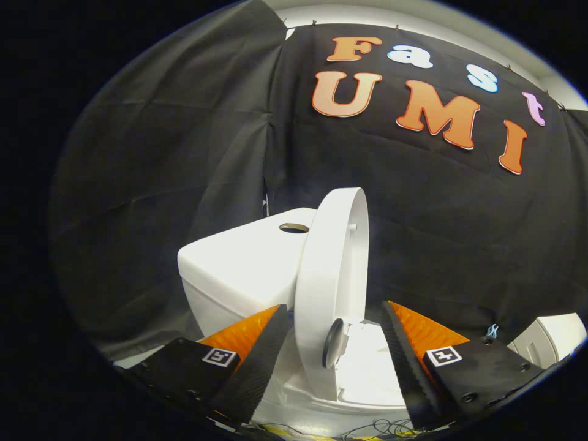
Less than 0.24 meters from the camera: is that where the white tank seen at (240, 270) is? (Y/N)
Y
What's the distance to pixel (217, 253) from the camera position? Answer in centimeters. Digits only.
21.0
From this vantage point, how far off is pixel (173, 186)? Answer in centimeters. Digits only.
67.0
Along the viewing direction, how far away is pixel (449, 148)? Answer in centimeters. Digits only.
65.6
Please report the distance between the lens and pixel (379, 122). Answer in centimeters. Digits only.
79.6
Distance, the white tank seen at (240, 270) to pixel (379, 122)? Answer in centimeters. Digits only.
97.9
